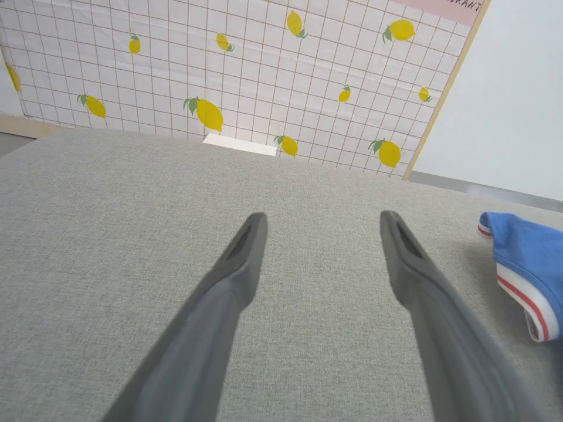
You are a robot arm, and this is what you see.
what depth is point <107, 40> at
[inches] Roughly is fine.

30

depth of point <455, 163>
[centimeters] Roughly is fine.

108

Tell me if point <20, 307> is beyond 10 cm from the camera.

yes

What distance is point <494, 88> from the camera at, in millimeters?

897

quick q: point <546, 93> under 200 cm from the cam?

yes

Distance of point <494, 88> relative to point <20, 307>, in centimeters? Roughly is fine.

125

